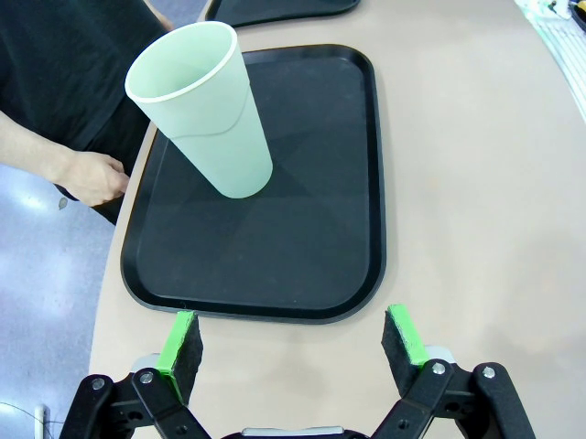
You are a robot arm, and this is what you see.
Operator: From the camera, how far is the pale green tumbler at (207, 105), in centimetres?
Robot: 20.5
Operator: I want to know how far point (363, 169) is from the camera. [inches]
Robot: 12.8
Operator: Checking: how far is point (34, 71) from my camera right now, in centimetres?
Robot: 33.1
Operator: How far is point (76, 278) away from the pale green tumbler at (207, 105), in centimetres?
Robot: 162.6
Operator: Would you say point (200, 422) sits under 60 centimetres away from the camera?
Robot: Yes.
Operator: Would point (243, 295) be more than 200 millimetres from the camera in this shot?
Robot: Yes.
